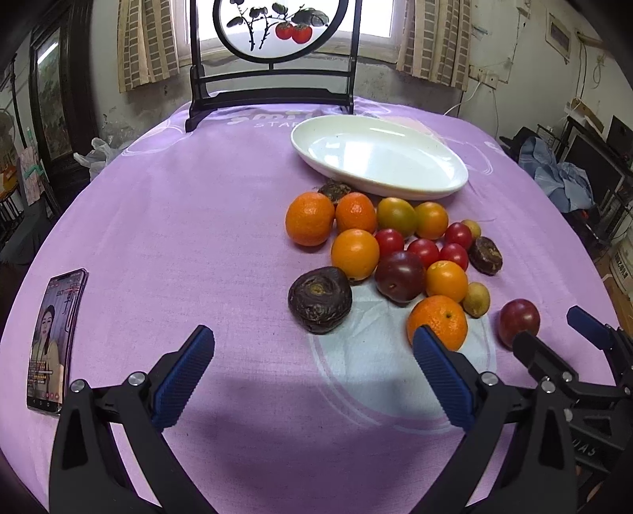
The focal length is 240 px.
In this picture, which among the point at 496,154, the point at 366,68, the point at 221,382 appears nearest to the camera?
the point at 221,382

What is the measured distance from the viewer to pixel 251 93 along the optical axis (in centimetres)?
43.5

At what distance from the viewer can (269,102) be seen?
450 millimetres

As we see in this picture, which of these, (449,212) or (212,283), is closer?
(212,283)

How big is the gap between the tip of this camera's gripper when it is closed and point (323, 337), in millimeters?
34

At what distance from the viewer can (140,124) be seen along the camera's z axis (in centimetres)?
92.8

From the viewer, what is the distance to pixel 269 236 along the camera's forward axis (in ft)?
0.714

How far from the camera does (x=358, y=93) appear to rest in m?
0.928

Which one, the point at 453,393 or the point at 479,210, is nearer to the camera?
the point at 453,393

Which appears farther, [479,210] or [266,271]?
[479,210]

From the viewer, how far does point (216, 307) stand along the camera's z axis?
168mm

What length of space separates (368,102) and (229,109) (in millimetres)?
355

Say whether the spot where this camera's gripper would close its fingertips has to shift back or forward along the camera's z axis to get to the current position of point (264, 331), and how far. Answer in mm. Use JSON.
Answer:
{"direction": "forward", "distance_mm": 29}

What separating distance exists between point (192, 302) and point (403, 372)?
0.529 feet

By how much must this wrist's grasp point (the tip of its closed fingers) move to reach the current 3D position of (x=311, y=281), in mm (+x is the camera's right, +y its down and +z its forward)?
(-1, -21, 35)

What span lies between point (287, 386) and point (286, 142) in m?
0.337

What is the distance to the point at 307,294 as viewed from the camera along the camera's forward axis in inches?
6.24

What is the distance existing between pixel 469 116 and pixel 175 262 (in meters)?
1.399

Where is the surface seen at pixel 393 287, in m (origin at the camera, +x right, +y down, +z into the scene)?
(0.057, 0.019, 0.166)

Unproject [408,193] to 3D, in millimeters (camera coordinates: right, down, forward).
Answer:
(97, -68, 228)

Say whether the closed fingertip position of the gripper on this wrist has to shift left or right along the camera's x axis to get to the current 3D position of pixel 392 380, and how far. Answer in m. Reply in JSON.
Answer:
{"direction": "right", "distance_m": 0.052}

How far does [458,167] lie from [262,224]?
0.947ft

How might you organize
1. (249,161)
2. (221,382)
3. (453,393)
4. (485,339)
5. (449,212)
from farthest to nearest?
1. (249,161)
2. (449,212)
3. (485,339)
4. (221,382)
5. (453,393)

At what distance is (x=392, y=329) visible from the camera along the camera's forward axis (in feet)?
0.540

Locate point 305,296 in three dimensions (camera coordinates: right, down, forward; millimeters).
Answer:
(-5, 23, 157)

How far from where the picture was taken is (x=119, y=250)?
0.197 metres

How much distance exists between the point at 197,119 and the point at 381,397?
580 millimetres
